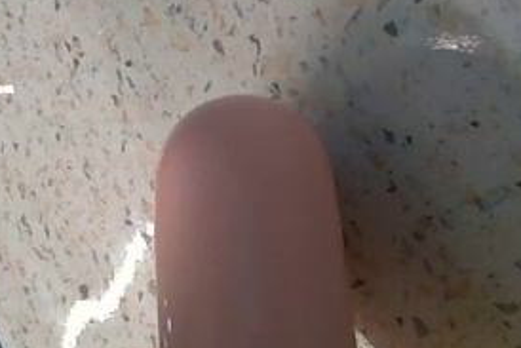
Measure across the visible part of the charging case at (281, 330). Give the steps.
Actual span ≈ 2.0 cm
Opposite edges: (159, 338), (353, 326)
Apparent span = √((353 - 159)² + (338 - 326)²) = 194 px
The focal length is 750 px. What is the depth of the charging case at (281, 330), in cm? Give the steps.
Depth = focal length · actual span / apparent span = 750 · 2.0 / 194 = 7.7 cm
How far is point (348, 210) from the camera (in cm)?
10.7
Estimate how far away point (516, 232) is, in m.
0.088
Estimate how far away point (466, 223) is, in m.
0.093
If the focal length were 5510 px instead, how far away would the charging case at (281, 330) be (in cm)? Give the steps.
Depth = focal length · actual span / apparent span = 5510 · 2.0 / 194 = 56.8 cm
